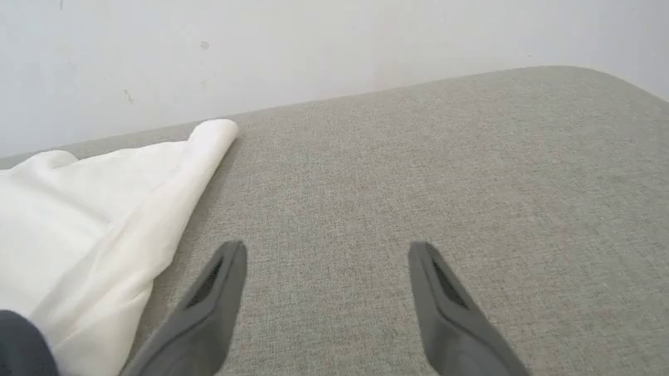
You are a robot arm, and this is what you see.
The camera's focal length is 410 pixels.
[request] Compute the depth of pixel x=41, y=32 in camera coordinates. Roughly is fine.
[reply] Approx. 51 cm.
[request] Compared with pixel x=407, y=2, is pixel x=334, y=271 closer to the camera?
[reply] Yep.
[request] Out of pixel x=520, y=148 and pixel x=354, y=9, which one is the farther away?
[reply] Pixel x=354, y=9.
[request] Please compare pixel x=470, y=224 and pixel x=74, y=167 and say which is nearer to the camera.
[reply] Pixel x=470, y=224.
